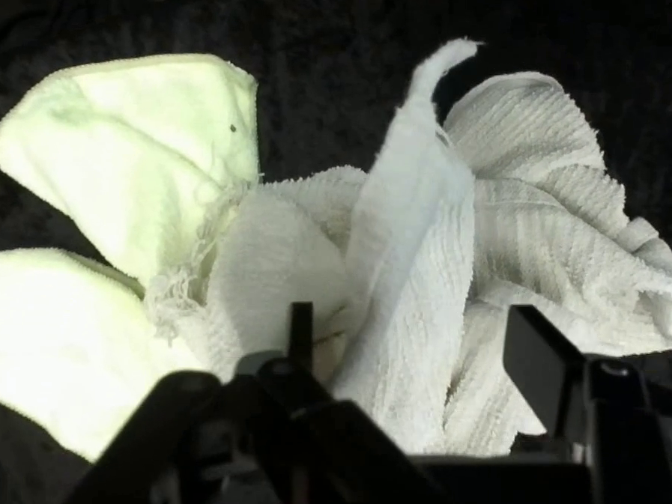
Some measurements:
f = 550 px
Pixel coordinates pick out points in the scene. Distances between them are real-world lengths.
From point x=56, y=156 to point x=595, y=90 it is 30.4 centimetres.
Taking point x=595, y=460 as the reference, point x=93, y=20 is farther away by 22.7 centimetres.
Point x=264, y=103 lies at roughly 32.1 centimetres from the camera.
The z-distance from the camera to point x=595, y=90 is 32.4 centimetres.
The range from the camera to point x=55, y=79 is 30.0 centimetres.
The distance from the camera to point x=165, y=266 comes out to 29.1 centimetres.
